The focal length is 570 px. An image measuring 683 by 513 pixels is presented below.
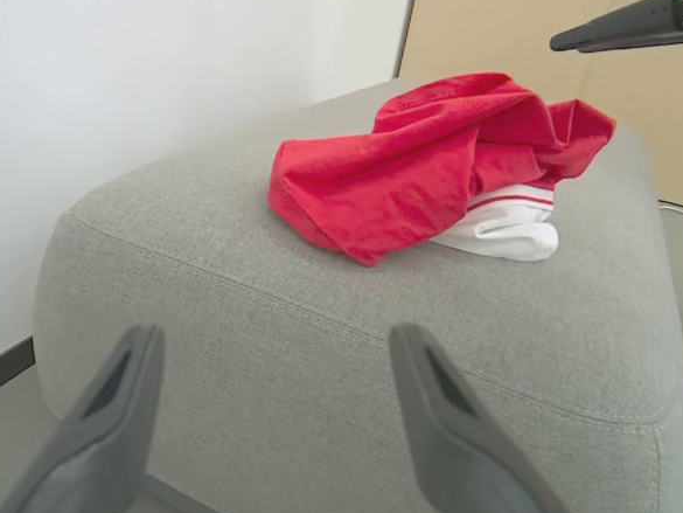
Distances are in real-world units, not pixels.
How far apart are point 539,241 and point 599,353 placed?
9.6 centimetres

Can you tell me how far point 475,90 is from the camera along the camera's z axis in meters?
0.45

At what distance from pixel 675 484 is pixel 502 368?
0.13 metres

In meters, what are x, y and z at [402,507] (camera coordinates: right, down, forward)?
(0.041, 0.171, 0.392)

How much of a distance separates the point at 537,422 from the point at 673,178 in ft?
5.38

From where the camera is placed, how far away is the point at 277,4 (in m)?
1.05

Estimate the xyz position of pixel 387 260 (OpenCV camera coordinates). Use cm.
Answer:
(3.3, 0.3, 43.2)

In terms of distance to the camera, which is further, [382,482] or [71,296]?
[71,296]

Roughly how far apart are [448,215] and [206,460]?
10.73 inches

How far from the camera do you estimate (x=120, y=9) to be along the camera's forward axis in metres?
0.70

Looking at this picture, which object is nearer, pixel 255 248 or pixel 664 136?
pixel 255 248

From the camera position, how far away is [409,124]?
42.5 centimetres

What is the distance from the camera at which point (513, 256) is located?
1.472 feet

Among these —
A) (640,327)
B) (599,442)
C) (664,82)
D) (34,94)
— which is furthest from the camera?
(664,82)

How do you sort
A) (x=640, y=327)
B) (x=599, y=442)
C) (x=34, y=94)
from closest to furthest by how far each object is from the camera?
(x=599, y=442)
(x=640, y=327)
(x=34, y=94)

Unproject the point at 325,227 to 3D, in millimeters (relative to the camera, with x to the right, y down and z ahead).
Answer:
(-12, -21, 420)

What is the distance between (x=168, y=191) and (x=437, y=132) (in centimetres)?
23.7

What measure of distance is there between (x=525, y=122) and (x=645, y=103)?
1.50 m

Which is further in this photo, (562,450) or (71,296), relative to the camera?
(71,296)

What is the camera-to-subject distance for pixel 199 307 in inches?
16.67

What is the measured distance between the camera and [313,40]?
123.7cm

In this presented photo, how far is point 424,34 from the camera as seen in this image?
1733mm

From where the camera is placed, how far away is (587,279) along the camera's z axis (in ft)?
1.48
